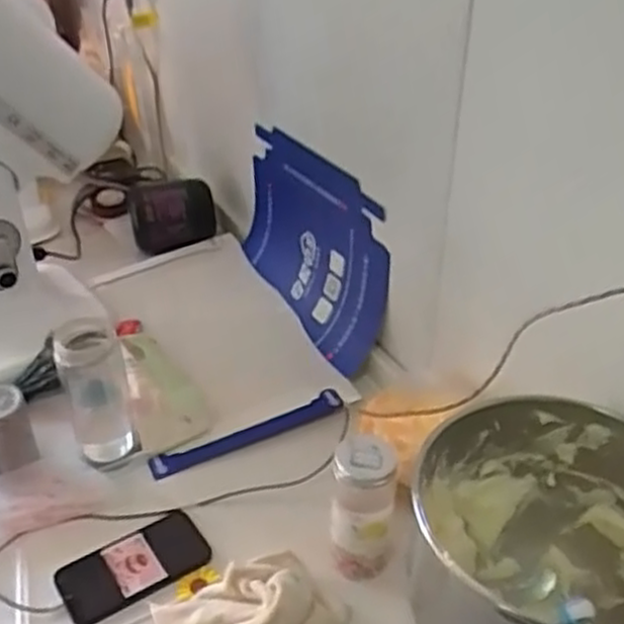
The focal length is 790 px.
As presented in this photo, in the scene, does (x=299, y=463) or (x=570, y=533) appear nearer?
(x=570, y=533)

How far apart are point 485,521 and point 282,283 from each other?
531 millimetres

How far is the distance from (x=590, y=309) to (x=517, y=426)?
131 mm

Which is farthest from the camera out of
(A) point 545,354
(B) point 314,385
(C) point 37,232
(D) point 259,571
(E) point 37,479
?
(C) point 37,232

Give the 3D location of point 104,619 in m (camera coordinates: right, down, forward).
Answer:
(-0.198, 0.293, 0.742)

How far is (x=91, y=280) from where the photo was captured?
46.99 inches

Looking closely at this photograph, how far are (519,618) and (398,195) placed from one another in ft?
1.691

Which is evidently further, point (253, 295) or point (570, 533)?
point (253, 295)

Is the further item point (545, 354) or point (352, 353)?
point (352, 353)

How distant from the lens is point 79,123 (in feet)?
3.350

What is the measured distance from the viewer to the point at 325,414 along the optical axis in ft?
3.179

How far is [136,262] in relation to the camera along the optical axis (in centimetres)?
123.9

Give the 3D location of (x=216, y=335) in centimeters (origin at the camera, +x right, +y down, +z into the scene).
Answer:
(-13.7, 3.4, 113.8)

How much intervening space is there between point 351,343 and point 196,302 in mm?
284

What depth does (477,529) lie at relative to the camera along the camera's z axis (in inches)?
29.57

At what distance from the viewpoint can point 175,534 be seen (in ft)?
2.747

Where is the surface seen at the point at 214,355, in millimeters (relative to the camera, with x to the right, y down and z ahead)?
(-137, 61, 1112)

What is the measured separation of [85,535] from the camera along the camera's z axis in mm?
815

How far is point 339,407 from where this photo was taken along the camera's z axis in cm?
97.1

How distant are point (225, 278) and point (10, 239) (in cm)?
35.1

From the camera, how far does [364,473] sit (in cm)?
71.1

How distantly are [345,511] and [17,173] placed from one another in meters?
0.571

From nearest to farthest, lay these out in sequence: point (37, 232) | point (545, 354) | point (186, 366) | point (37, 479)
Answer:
point (545, 354)
point (37, 479)
point (186, 366)
point (37, 232)
